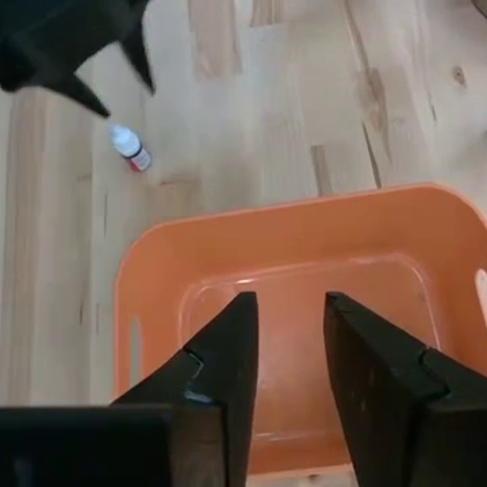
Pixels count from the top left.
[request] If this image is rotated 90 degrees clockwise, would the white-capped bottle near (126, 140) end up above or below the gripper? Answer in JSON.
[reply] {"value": "above"}
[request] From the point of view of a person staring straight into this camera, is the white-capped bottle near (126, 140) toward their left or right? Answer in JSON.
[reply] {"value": "right"}
